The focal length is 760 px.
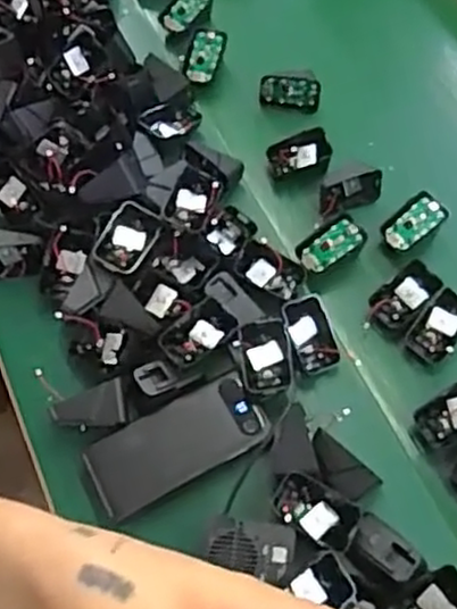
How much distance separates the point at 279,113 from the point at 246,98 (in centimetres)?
4.8

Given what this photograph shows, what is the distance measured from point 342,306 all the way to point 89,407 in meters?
0.273

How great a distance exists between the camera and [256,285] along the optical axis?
736 millimetres

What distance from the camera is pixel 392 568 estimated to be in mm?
606

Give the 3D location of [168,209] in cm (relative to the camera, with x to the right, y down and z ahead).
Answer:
(-5.8, -9.4, 74.9)

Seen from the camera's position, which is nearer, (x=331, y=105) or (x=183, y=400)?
(x=183, y=400)

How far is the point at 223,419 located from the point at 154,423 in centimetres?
6.1

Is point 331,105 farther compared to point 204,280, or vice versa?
point 331,105

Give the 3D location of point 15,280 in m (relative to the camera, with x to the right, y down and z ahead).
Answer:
(-0.210, -0.025, 0.766)

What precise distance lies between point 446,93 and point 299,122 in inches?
7.56

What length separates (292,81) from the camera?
0.872 meters

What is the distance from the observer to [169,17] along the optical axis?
924 mm

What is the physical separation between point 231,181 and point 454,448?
0.348m

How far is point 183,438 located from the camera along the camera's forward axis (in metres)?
0.672

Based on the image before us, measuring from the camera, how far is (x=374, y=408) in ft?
2.325

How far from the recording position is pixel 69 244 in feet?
2.471

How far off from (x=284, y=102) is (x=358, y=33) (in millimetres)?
172

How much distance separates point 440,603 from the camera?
0.604 m

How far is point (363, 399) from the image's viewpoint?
0.712 metres

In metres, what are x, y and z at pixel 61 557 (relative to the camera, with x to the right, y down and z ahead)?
(-0.062, 0.095, 0.296)
